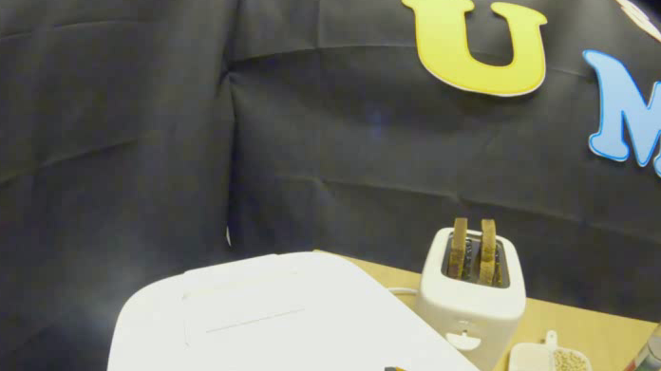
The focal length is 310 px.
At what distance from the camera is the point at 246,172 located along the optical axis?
819 mm

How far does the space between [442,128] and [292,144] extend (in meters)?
0.355

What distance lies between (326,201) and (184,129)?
0.392 metres

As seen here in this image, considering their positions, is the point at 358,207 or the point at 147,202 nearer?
the point at 147,202

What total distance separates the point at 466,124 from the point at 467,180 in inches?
5.08

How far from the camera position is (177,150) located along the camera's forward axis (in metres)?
0.627

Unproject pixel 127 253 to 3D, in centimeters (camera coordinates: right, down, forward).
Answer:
(-44.9, 14.9, 54.7)

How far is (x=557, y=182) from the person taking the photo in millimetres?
477

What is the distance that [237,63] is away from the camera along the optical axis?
2.447 ft

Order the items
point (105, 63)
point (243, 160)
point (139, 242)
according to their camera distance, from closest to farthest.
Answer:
point (105, 63)
point (139, 242)
point (243, 160)

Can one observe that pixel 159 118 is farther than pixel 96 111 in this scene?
Yes

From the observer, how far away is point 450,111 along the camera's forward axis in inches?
22.26

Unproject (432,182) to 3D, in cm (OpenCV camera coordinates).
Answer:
(21.4, -1.4, 61.6)

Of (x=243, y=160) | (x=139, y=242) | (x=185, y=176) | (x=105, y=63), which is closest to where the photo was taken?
(x=105, y=63)

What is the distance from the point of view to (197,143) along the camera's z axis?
66.5cm

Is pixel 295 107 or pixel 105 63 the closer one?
pixel 105 63

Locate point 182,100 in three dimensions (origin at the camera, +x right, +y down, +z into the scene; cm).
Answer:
(-32.7, -24.1, 61.8)

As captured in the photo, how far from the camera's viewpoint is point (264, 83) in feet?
2.393

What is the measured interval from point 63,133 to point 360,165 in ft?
2.098

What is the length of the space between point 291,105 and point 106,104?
0.422 meters

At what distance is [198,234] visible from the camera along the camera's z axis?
69.4 cm

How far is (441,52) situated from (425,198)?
1.166 feet

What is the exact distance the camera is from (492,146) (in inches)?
21.22
